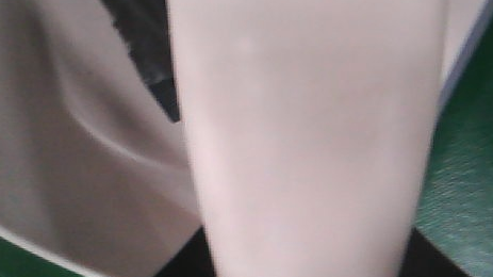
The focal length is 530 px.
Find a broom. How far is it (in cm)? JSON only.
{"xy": [309, 95], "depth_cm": 7.5}
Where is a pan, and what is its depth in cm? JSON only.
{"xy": [21, 63], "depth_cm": 17.4}
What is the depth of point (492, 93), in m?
0.179
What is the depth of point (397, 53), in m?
0.077
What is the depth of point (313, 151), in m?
0.077
